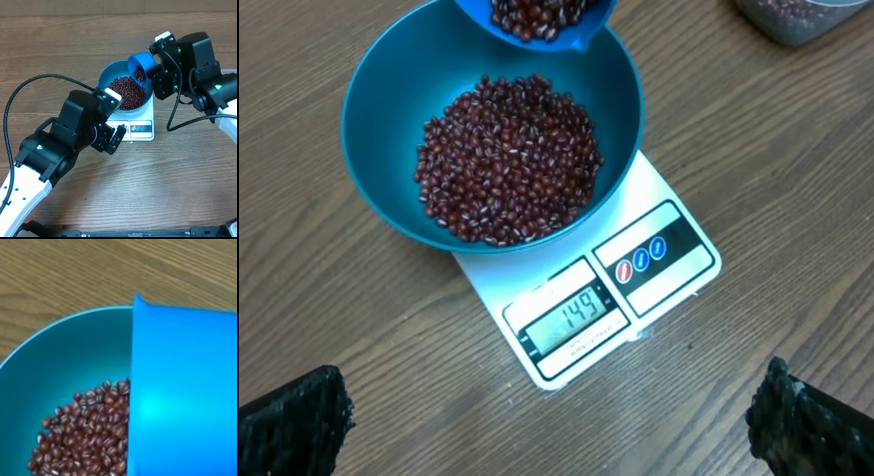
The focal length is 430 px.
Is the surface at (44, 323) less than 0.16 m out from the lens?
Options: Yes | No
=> No
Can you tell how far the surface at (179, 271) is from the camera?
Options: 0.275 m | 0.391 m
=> 0.391 m
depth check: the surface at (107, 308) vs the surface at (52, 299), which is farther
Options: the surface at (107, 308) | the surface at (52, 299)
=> the surface at (52, 299)
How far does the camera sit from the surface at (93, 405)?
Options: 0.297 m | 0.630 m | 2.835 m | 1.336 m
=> 0.297 m
